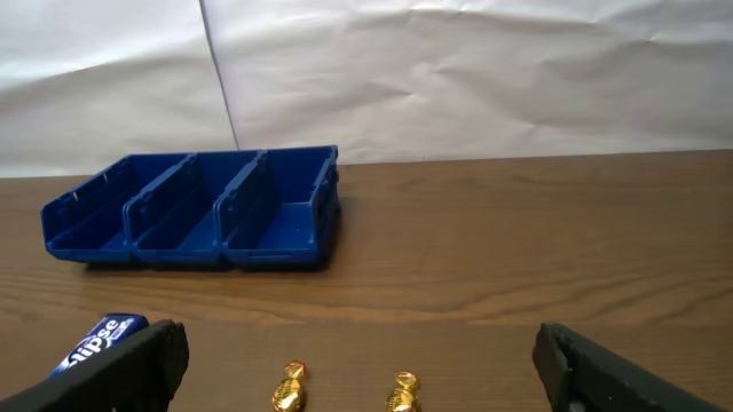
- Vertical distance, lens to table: 0.25 m
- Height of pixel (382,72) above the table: 0.14 m
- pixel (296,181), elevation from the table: 0.03 m
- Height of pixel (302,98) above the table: 0.11 m
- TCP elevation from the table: 0.17 m
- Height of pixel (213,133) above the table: 0.06 m
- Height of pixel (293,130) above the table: 0.06 m
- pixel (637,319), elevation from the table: 0.00 m
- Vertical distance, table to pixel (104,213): 0.04 m
